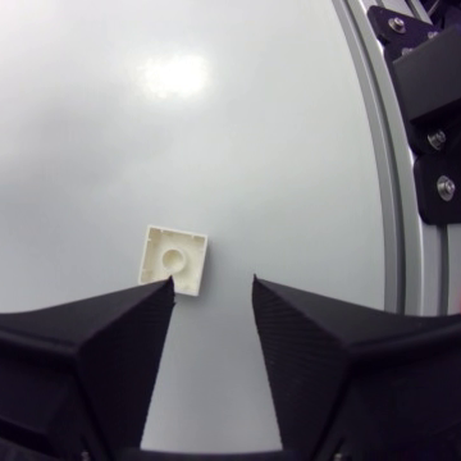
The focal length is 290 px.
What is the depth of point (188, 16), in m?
0.195
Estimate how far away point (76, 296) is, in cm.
16.2
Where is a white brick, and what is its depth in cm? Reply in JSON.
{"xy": [173, 260], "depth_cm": 16.2}
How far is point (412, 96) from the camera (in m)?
0.127
